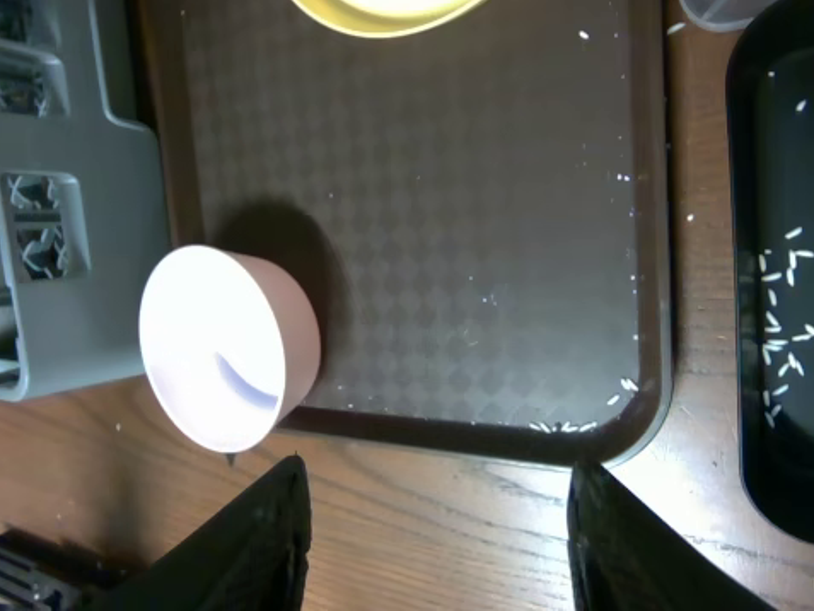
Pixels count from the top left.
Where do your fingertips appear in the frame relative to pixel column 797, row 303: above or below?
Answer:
Below
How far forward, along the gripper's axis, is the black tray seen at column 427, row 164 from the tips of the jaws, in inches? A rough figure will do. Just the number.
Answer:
8
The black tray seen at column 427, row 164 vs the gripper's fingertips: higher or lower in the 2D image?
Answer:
Higher
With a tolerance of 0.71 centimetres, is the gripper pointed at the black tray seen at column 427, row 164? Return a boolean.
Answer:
False
